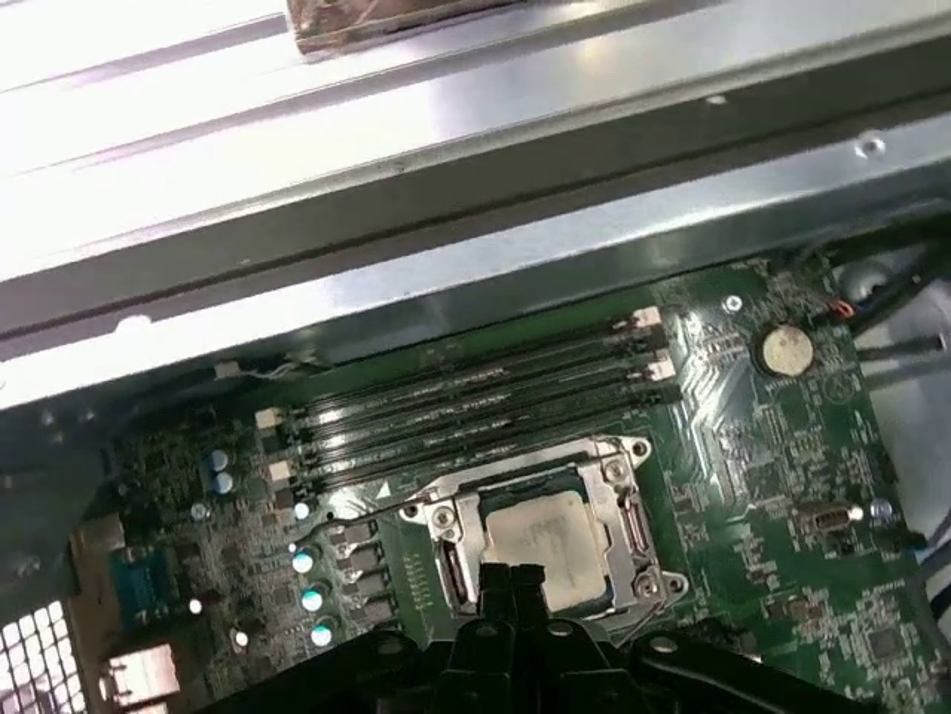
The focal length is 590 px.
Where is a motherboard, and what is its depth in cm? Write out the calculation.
Position in the image: (664, 442)
Edge pixels: (116, 484), (893, 484)
Apparent span = 893 - 116 = 777 px
Physical span ≈ 30.9 cm
Distance from the camera = focal length × physical span / apparent span = 590 × 30.9 / 777 = 23.5 cm
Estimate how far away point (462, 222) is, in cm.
8.9
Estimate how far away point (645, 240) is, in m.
0.091
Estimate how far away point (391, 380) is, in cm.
23.5
